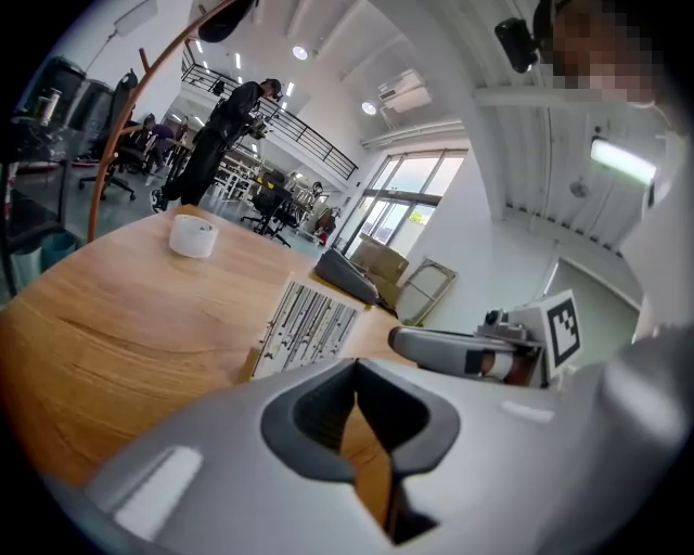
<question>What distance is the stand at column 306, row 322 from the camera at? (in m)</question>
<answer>0.165 metres</answer>
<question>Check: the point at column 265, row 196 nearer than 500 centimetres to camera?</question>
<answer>Yep</answer>
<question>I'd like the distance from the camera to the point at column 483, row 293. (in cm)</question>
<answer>205.1 centimetres</answer>
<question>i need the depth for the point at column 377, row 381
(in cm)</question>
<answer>8.0 centimetres</answer>
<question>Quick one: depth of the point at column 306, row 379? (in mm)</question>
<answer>70 millimetres</answer>
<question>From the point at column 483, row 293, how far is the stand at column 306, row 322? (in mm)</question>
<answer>2782 millimetres</answer>
